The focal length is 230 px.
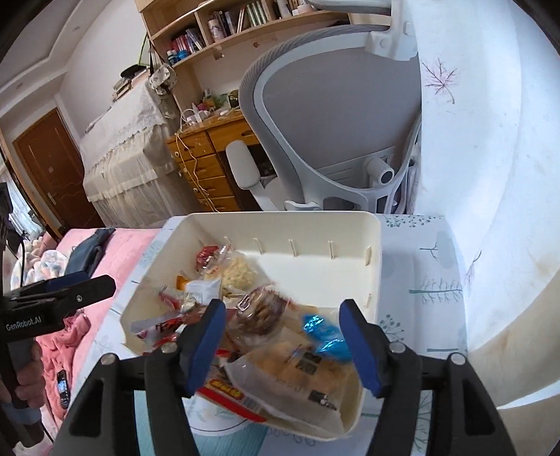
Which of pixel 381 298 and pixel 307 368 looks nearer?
pixel 307 368

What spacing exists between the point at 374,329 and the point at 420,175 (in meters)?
0.35

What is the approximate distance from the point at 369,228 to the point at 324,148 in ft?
0.81

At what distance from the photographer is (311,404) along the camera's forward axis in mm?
115

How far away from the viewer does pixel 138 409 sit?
0.664 ft

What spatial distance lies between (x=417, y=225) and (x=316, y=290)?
0.672 ft

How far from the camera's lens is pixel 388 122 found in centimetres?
44.3

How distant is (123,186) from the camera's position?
4.698 feet

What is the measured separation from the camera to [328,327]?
19.1 cm

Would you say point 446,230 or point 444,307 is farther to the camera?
point 446,230

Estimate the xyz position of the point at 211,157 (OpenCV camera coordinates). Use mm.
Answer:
(-390, -408, 1202)

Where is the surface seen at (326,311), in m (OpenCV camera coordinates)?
(0.059, 0.105, 0.265)

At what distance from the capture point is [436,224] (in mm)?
313

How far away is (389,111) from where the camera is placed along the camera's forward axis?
1.364 feet

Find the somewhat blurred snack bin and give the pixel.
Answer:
(373, 270)

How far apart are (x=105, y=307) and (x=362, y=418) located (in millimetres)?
829

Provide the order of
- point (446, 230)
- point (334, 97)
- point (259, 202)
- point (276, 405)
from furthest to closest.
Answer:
point (259, 202), point (334, 97), point (446, 230), point (276, 405)

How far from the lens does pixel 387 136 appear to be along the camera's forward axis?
0.48 metres
